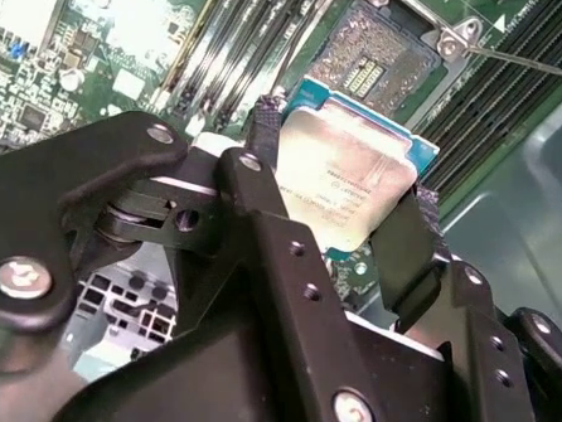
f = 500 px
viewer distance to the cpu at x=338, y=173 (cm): 14.4
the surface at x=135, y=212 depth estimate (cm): 10.0
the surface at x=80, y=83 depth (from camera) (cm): 25.2
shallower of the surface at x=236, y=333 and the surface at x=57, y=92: surface at x=236, y=333
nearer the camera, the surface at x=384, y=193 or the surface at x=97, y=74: surface at x=384, y=193
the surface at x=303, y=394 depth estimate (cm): 6.1
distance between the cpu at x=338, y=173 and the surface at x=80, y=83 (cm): 16.8
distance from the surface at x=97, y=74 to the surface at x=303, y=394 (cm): 22.9
